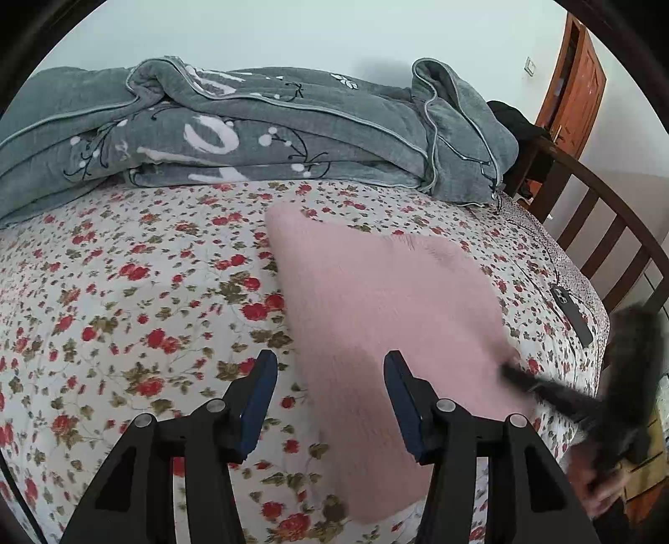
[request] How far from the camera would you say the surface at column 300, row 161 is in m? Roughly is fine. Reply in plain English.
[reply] 0.43 metres from the camera.
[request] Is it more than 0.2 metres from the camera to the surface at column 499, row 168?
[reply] yes
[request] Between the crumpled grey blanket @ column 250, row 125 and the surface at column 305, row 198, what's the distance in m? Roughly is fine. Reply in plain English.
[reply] Roughly 0.16 metres.
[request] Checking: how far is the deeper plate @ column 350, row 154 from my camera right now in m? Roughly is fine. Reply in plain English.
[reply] This image doesn't seem to have a deeper plate in it.
